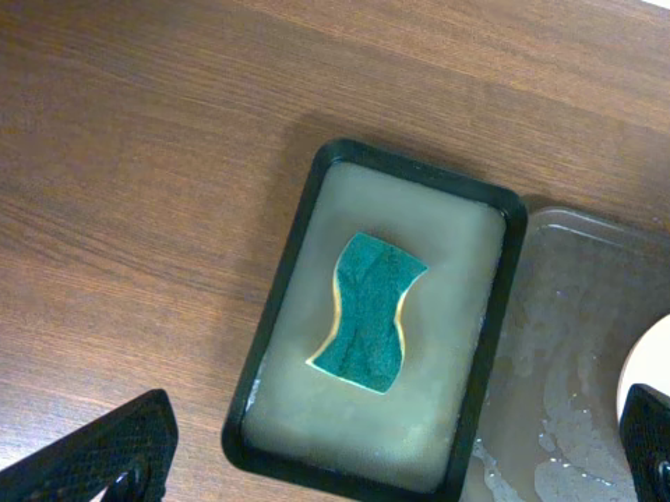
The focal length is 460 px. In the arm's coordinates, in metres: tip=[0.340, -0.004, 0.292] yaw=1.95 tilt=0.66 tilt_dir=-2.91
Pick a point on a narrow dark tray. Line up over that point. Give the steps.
Narrow dark tray: at (256, 460)
Going straight down, the gripper lands at: (360, 359)
Error right in the image ≈ -0.079 m
Error up in the image ≈ -0.079 m
Image right, in the arm's axes = (cos(yaw), sin(yaw)) = (cos(1.95), sin(1.95)) = (-0.370, 0.929)
Image up, in the arm's axes = (-sin(yaw), cos(yaw)) = (-0.929, -0.370)
Move = error right × image right + error up × image up = -0.079 × (-0.370, 0.929) + (-0.079) × (-0.929, -0.370) = (0.103, -0.044) m
Target = tip + move = (0.340, -0.004) + (0.103, -0.044) = (0.443, -0.048) m
Distance to move = √(0.103² + (-0.044)²) = 0.112 m
Already lined up (within 0.02 m)? 0.112 ≥ 0.02, so no
